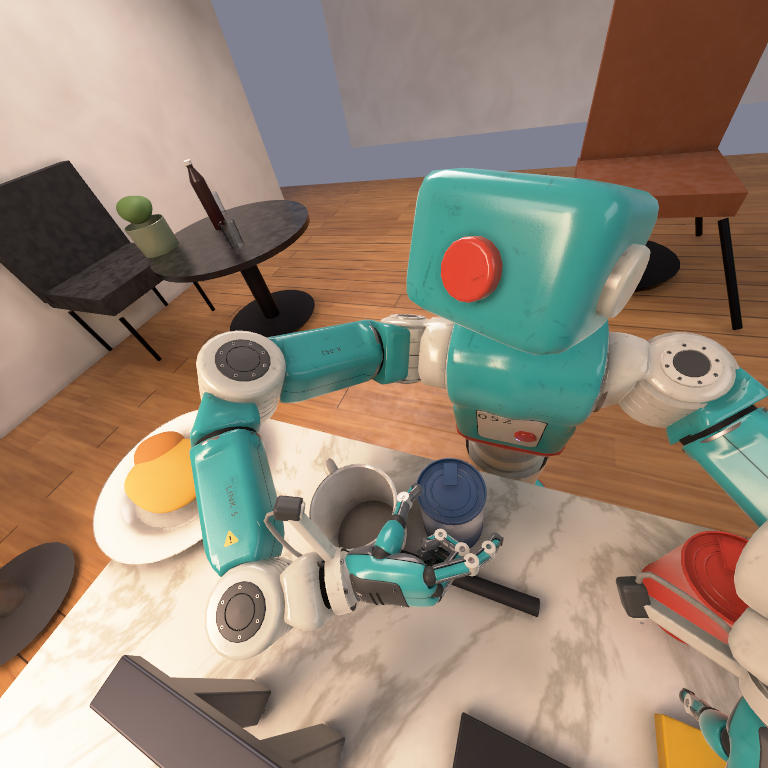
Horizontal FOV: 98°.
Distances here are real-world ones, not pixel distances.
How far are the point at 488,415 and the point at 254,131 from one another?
144.91 inches

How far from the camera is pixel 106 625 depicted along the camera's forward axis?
14.94 inches

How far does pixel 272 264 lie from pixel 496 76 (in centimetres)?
341.1

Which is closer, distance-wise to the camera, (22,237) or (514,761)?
(514,761)

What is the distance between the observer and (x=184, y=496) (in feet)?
1.40

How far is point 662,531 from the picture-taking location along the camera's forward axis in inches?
13.60

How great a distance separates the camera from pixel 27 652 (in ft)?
3.51

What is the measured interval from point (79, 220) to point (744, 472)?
9.220 ft

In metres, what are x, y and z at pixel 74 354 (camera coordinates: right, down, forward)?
(-1.910, -0.182, 2.047)

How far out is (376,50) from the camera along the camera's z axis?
152.89 inches

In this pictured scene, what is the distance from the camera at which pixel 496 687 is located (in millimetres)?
290

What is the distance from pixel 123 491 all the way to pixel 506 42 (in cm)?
505.1

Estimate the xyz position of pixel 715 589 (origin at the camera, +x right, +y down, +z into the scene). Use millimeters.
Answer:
(242, 150, 242)

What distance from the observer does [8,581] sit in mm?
1218

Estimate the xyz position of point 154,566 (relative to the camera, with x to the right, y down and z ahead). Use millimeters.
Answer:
(-287, 229, 416)

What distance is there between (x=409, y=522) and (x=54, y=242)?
8.237 ft

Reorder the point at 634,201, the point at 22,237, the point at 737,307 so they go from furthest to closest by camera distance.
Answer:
1. the point at 22,237
2. the point at 737,307
3. the point at 634,201

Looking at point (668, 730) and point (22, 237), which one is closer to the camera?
point (668, 730)

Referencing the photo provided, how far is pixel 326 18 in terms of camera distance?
150.95 inches

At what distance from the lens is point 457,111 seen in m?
4.03

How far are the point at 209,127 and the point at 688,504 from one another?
3677 mm

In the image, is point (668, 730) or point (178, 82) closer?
point (668, 730)

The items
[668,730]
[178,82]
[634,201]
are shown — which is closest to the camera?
[634,201]
